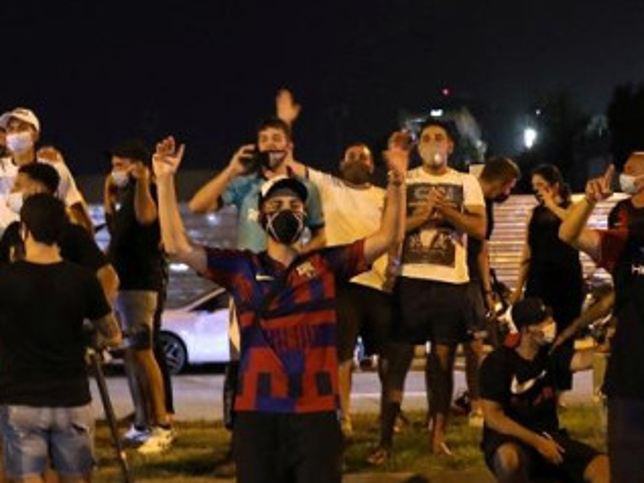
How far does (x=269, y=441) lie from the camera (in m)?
8.28

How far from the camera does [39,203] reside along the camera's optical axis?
9.03 metres

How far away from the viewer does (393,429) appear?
12352 mm

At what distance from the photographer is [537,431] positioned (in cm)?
1039

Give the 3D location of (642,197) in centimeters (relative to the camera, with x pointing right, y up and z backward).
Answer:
(178, 24, -1020)

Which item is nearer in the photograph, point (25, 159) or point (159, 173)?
point (159, 173)

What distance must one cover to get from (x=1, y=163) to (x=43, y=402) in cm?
313

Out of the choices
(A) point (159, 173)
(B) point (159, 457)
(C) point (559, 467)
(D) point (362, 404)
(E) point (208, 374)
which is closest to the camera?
(A) point (159, 173)

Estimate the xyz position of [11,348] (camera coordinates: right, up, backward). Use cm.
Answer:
(-151, -52, -906)

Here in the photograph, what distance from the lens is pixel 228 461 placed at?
39.9 ft

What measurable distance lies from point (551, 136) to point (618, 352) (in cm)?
5646

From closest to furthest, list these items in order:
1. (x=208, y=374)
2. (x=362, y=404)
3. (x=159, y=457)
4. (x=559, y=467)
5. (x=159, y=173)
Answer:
(x=159, y=173), (x=559, y=467), (x=159, y=457), (x=362, y=404), (x=208, y=374)

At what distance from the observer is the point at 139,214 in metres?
12.4

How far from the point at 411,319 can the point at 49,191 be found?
383 centimetres

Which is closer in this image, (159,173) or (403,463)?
(159,173)

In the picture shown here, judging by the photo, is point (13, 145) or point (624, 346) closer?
point (624, 346)

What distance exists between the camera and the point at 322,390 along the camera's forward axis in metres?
8.29

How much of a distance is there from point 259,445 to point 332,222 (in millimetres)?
3551

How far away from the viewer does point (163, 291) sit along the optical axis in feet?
42.7

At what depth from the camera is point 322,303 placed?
328 inches

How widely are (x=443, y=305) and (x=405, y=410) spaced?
327 centimetres

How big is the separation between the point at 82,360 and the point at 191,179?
24.4 metres

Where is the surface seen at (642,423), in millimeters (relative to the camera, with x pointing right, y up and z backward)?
(1492, -846, -8567)
